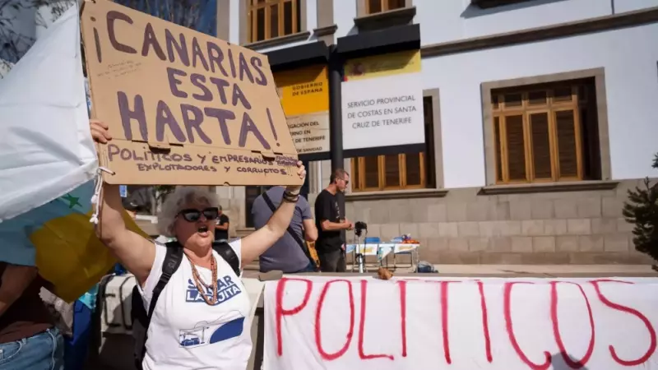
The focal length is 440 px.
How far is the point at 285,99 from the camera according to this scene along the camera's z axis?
6.63 meters

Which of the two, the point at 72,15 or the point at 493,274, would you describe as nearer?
the point at 72,15

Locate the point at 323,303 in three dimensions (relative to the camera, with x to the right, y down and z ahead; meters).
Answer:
(-0.04, 0.79, 2.96)

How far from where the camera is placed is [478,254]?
10.5 m

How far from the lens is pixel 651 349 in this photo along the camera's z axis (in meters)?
2.46

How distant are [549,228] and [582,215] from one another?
759 mm

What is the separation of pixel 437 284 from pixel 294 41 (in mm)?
11357

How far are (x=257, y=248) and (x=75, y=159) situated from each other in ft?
3.53

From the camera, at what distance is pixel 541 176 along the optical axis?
10.7 meters

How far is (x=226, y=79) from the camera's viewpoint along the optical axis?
2.38 m

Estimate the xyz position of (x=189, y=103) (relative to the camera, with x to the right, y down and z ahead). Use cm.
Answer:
(-67, -40, 215)

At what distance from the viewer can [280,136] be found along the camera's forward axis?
2516 mm

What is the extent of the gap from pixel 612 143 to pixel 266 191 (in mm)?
8988

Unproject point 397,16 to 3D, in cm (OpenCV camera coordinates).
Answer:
(179, -440, 1156)

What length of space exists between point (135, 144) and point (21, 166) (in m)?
0.41

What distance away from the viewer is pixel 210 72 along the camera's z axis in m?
2.32

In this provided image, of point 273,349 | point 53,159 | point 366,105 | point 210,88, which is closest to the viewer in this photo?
point 53,159

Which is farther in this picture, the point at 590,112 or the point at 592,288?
the point at 590,112

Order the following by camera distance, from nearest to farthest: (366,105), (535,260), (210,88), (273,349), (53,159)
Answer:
1. (53,159)
2. (210,88)
3. (273,349)
4. (366,105)
5. (535,260)

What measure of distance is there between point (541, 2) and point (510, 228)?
5.35 metres

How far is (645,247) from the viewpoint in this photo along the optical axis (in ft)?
24.1

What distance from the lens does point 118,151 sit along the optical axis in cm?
178

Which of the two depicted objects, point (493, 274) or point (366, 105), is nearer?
point (493, 274)
